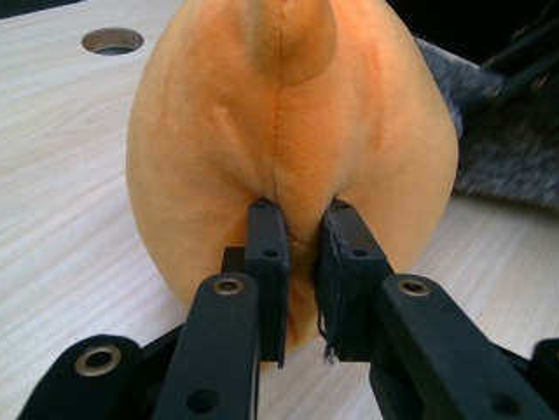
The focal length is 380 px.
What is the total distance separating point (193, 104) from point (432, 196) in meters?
0.082

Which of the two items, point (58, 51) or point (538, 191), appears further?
point (58, 51)

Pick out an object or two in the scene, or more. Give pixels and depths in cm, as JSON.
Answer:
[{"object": "orange plush toy", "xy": [289, 132], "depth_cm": 8.8}]

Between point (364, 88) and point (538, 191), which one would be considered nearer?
point (364, 88)

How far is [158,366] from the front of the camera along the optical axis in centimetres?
6.5

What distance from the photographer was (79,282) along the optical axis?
0.167m

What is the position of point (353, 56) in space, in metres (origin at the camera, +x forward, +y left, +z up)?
(0.092, -0.018, 0.037)

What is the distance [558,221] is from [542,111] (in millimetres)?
103

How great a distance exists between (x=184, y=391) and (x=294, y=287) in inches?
2.20

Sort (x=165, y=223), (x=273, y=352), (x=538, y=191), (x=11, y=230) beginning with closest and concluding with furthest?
(x=273, y=352) → (x=165, y=223) → (x=11, y=230) → (x=538, y=191)

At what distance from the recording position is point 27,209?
0.619 feet

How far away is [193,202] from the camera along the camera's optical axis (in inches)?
3.95

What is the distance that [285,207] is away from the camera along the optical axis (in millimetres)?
95

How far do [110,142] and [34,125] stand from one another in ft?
0.168

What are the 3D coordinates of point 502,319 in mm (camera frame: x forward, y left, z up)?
(187, -108, -53)

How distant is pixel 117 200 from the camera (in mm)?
201

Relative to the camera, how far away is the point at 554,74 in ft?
0.513

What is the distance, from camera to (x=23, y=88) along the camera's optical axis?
25.4 centimetres
